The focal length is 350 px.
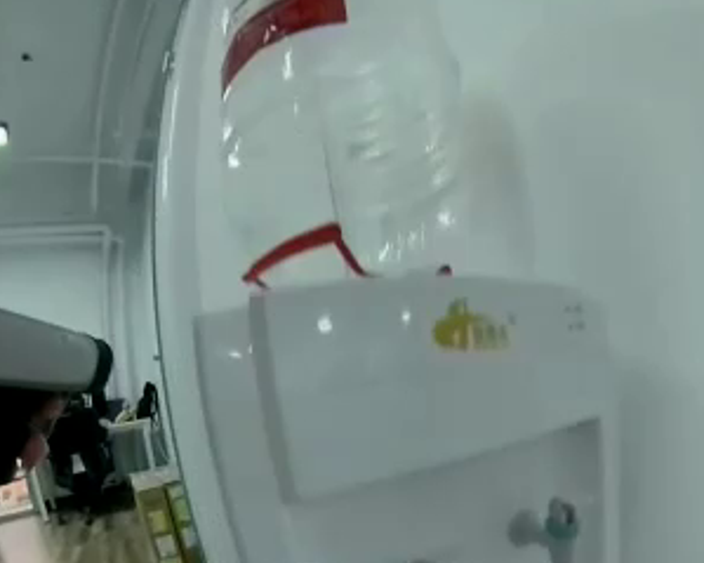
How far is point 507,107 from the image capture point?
1.521 ft

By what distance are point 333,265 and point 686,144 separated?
0.38 m

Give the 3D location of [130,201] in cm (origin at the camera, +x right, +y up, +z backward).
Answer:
(-251.7, 101.5, -406.6)

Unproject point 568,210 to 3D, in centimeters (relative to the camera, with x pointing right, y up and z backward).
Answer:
(24.5, 9.6, -38.2)

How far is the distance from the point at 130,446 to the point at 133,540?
1.30 meters

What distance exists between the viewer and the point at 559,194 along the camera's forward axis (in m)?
0.39

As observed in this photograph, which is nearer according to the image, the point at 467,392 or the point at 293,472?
the point at 293,472

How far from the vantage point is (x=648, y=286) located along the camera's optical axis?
0.973 ft

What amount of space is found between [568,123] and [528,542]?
463 mm

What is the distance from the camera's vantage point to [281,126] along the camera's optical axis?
353mm

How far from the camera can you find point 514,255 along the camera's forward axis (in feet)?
1.40

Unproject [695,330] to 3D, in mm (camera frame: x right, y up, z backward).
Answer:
(329, -23, -249)

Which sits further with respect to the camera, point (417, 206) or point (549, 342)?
point (417, 206)

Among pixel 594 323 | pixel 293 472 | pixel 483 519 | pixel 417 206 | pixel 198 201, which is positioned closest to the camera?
pixel 293 472

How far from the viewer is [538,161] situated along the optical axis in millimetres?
421

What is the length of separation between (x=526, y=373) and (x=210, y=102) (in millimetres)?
1020

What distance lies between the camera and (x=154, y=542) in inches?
53.40

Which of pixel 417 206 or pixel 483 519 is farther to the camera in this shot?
pixel 417 206

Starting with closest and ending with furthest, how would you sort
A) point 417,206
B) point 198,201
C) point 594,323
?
point 594,323 < point 417,206 < point 198,201

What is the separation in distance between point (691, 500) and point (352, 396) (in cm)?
36.6

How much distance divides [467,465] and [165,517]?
181.6 cm

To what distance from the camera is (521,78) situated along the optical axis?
17.67 inches

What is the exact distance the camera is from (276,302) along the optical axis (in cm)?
17.3
